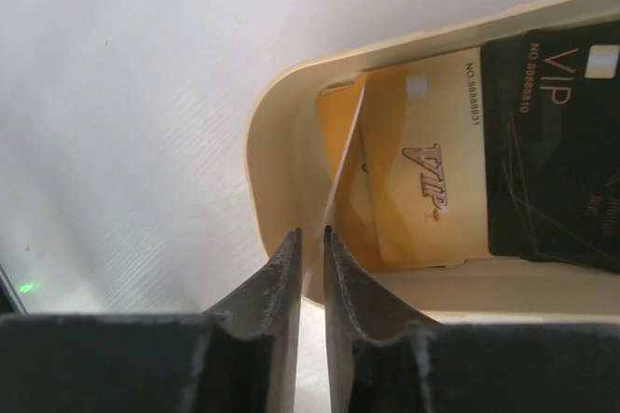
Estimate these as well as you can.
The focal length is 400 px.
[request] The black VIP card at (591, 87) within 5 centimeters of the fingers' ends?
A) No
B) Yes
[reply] A)
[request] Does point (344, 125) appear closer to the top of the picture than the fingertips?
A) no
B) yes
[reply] B)
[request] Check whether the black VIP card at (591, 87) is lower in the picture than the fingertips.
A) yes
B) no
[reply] B)
